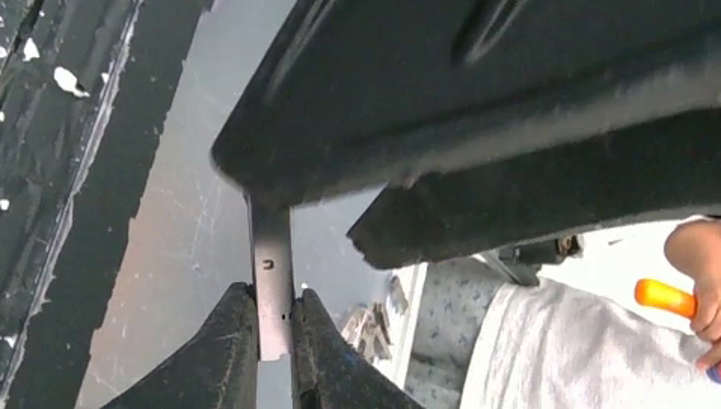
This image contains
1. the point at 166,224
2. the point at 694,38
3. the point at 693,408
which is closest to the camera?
the point at 694,38

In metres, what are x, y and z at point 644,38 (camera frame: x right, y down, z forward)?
(0.031, -0.018, 0.075)

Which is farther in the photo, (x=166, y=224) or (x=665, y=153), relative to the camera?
(x=166, y=224)

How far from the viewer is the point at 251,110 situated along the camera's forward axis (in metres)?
0.09

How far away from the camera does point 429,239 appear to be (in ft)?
0.52

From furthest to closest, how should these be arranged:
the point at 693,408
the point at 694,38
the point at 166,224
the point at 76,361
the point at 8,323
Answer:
the point at 693,408
the point at 166,224
the point at 76,361
the point at 8,323
the point at 694,38

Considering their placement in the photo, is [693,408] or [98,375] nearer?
[98,375]

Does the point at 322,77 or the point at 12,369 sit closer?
the point at 322,77

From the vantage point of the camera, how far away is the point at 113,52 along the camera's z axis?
0.43 meters

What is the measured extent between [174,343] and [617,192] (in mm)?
407

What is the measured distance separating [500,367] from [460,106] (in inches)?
37.08

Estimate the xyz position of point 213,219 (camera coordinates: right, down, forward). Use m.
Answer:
(-0.120, 0.012, 0.522)

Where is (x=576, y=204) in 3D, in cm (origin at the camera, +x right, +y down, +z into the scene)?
(4.8, 0.0, 15.2)

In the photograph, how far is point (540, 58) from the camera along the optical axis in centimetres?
7.8

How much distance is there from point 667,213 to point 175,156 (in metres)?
0.40

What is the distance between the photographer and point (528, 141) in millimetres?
80

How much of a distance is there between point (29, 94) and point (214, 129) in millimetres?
164

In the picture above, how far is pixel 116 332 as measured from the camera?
0.44 m

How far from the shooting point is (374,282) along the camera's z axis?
752 millimetres

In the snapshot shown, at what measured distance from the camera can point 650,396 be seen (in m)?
0.89

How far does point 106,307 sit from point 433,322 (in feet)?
1.83

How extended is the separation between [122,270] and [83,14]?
0.18 meters

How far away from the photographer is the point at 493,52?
80mm
